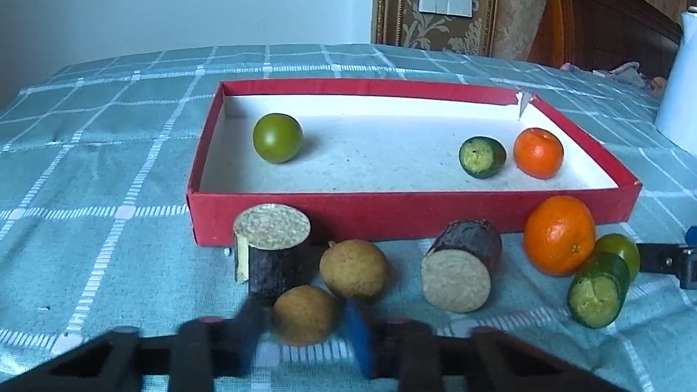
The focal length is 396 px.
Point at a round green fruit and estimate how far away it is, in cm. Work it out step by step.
Position in the image: (278, 137)
Edges: (252, 138), (302, 138)
Span in pixels = 302 - 252 = 50 px
Physical span ≈ 3.4 cm
Distance = focal length × physical span / span in pixels = 396 × 3.4 / 50 = 26.9 cm
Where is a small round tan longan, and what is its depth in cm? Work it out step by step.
Position in the image: (304, 313)
Edges: (304, 285), (304, 346)
Span in pixels = 346 - 285 = 61 px
Physical span ≈ 2.4 cm
Distance = focal length × physical span / span in pixels = 396 × 2.4 / 61 = 15.6 cm
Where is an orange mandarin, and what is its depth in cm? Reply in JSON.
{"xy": [539, 153], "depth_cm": 26.3}
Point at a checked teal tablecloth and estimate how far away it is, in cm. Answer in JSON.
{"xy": [53, 168], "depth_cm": 27.4}
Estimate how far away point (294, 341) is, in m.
0.15
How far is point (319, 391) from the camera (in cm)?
13.8
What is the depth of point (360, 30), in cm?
86.0
